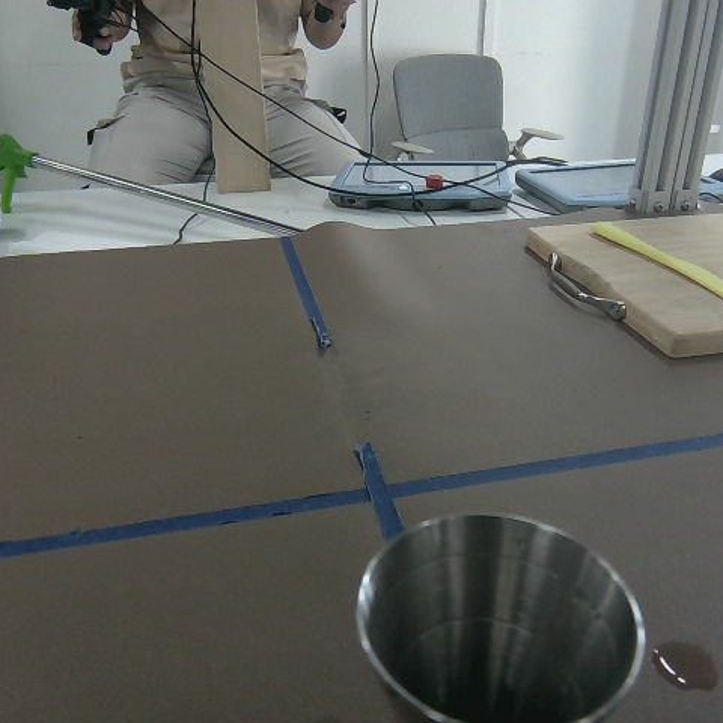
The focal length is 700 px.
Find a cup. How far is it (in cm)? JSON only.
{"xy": [493, 618], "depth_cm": 19.9}
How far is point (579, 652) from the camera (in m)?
0.182
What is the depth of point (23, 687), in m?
0.238
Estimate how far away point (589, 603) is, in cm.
18.1
